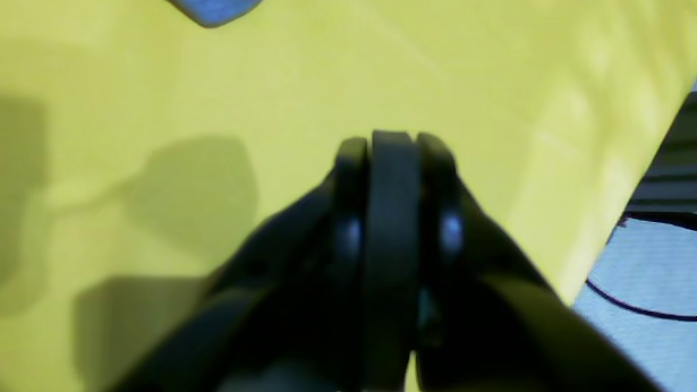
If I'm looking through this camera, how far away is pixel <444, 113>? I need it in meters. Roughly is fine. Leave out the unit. 0.23
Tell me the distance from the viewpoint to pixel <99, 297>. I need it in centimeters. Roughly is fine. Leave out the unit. 19
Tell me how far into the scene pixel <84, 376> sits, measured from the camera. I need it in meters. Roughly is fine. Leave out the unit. 0.19
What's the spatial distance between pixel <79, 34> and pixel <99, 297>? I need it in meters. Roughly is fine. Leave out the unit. 0.08
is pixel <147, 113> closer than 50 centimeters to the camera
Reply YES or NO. YES
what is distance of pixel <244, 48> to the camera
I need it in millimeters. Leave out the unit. 206
